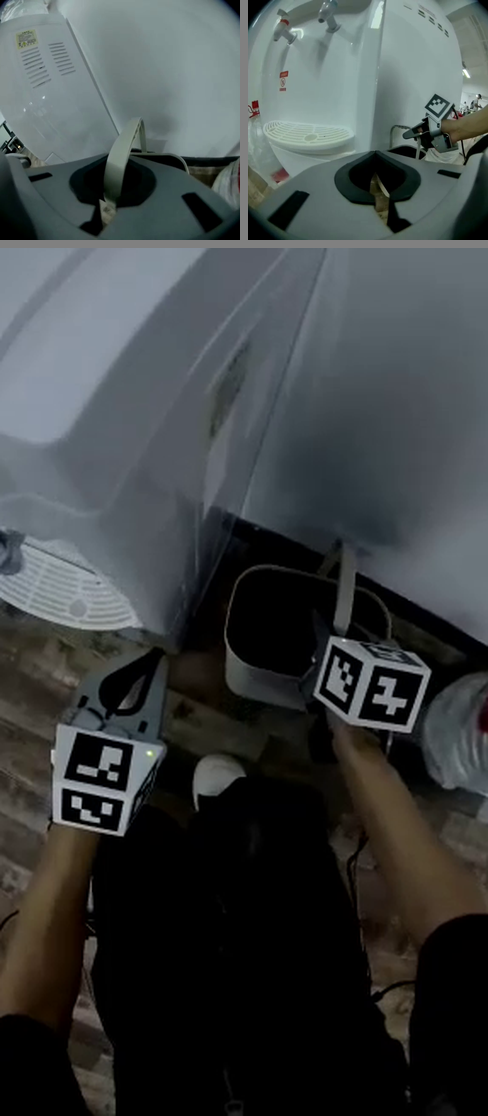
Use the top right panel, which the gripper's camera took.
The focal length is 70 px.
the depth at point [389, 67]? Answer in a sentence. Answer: I'd say 29.2cm.
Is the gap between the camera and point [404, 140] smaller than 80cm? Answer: yes
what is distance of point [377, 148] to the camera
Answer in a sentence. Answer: The depth is 44.1cm.
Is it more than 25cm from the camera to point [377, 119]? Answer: yes
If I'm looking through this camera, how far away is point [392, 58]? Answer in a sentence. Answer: The camera is 27.7cm from point [392, 58].
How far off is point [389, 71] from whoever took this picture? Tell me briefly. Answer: About 29.8cm from the camera.
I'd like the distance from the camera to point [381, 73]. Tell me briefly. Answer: About 30.1cm.
